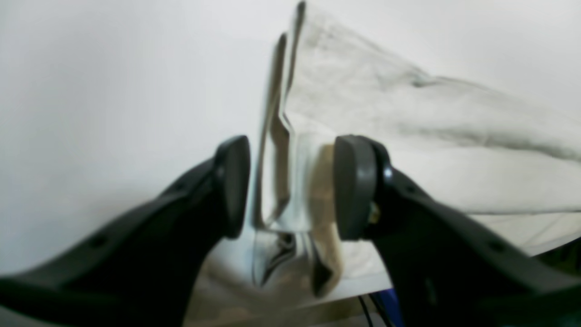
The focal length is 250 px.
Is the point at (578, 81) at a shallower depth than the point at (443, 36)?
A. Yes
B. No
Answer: B
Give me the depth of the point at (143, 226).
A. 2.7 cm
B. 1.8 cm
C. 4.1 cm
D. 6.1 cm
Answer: D
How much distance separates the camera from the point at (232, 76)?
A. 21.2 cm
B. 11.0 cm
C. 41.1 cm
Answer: B
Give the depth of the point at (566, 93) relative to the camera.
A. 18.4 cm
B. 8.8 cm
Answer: A
